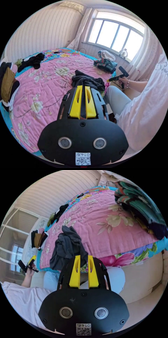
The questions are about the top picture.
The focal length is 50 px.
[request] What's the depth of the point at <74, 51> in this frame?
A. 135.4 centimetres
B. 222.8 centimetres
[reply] A
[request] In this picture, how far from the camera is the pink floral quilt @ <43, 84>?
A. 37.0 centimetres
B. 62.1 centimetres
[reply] A
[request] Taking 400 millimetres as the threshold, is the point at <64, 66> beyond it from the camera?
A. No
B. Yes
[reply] B
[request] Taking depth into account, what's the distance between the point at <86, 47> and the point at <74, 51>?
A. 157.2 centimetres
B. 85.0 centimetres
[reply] B
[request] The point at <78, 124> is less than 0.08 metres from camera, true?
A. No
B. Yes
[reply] B
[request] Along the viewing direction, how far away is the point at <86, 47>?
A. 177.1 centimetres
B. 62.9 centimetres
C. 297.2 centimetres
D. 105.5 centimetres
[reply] A
